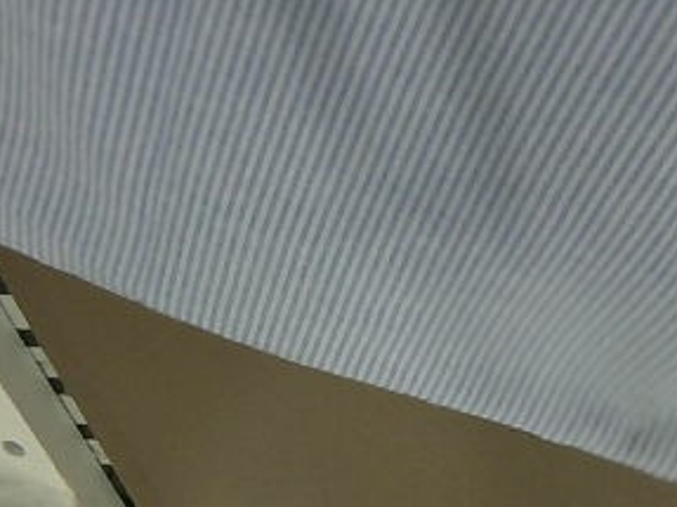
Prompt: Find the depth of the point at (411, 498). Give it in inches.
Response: Around 12.1 in

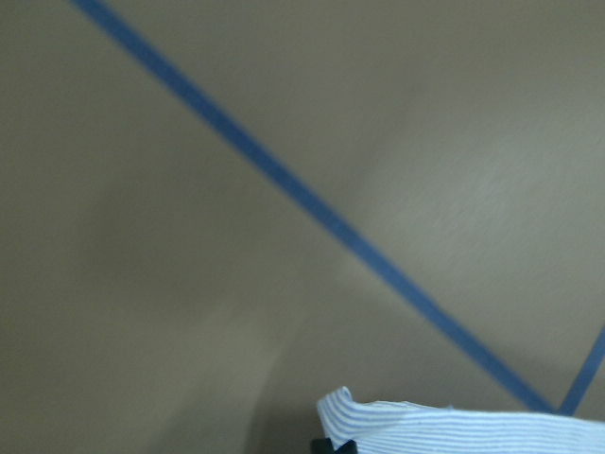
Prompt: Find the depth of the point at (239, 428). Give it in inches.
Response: Around 7.9 in

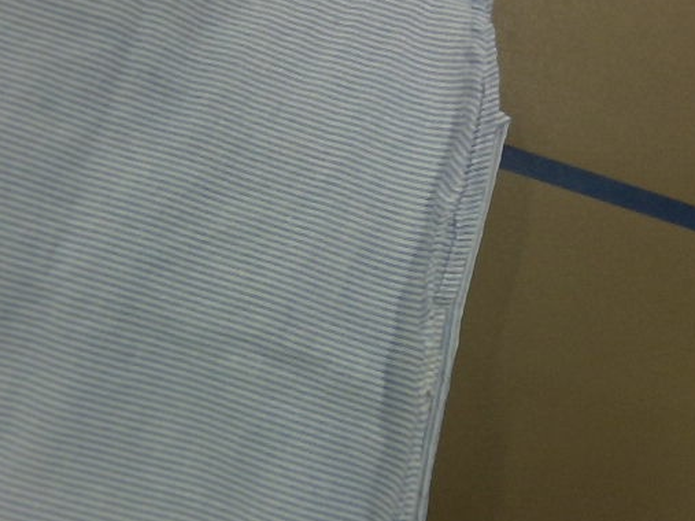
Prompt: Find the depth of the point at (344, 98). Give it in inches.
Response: Around 9.1 in

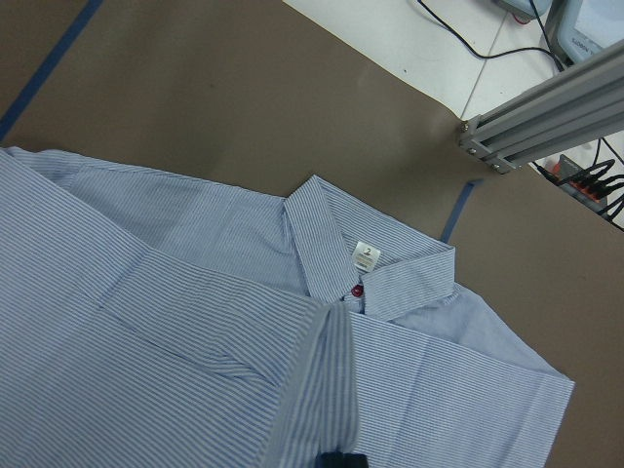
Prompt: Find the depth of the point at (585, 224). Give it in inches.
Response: Around 21.0 in

